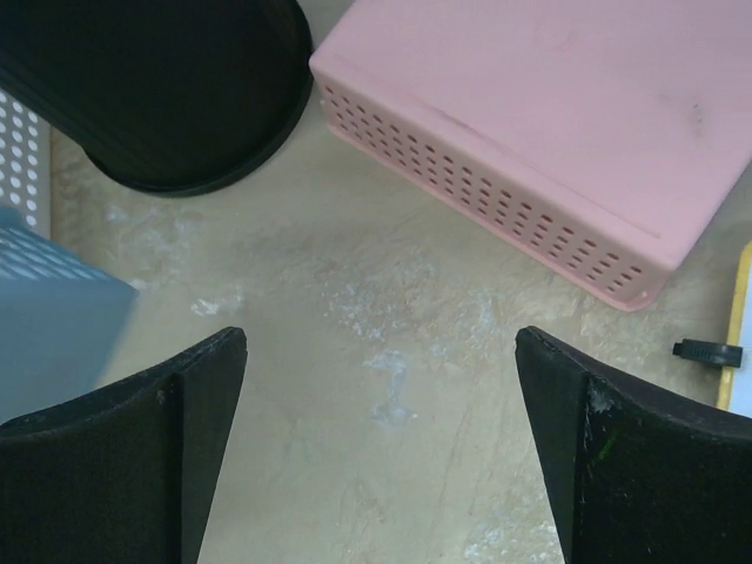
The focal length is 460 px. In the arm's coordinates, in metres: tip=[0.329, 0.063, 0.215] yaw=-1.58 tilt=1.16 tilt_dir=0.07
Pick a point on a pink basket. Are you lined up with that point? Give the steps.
Pink basket: pixel (583, 126)
Spot straight below the gripper: (433, 376)
Offset right in the image ~ 0.101 m
Offset up in the image ~ 0.138 m
Image right, in the arm's axes = (cos(yaw), sin(yaw)) = (cos(-1.58), sin(-1.58)) = (-0.009, -1.000)
Image up, in the arm's axes = (-sin(yaw), cos(yaw)) = (1.000, -0.009)
Move = offset right * image right + offset up * image up = 0.101 * (-0.009, -1.000) + 0.138 * (1.000, -0.009) = (0.137, -0.102) m
New position = tip + move = (0.329, 0.063) + (0.137, -0.102) = (0.466, -0.039) m
Distance to move = sqrt(0.137**2 + (-0.102)**2) = 0.171 m
Lined up (within 0.02 m)? 0.171 >= 0.02, so no
